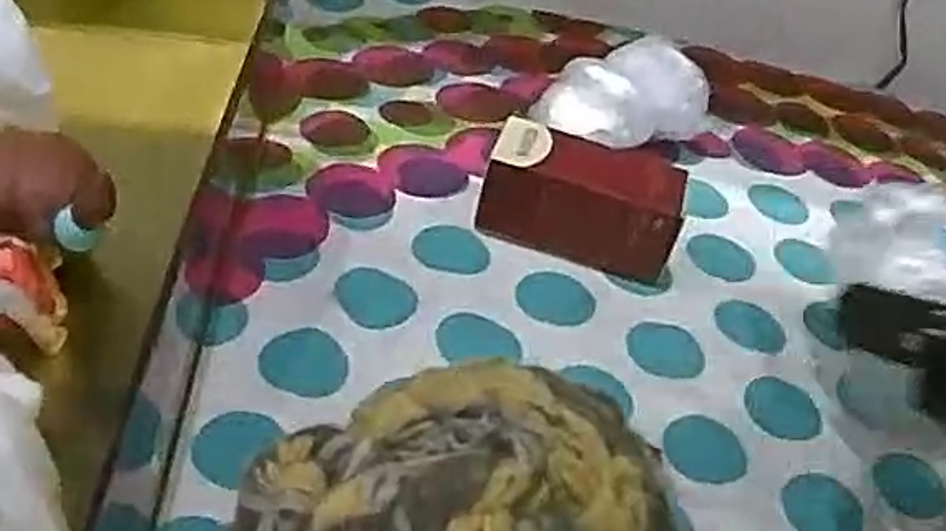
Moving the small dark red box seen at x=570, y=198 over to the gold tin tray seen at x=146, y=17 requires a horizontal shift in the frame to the left.
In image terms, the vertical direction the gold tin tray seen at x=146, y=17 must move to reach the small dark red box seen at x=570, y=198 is down.
